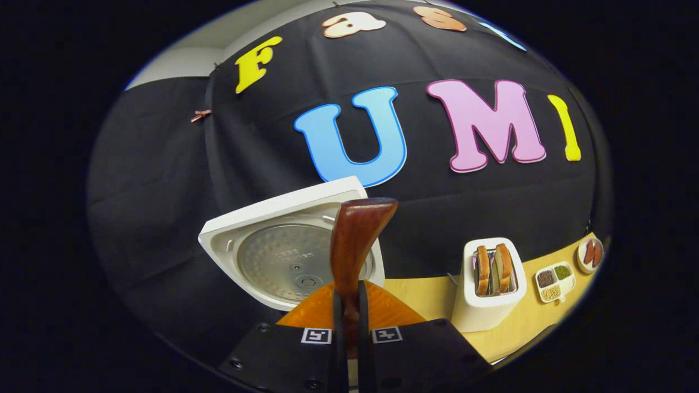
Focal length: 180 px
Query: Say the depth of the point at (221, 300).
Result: 61.8 cm
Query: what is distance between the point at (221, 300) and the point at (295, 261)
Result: 93.4 cm
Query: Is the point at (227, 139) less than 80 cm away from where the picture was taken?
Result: yep
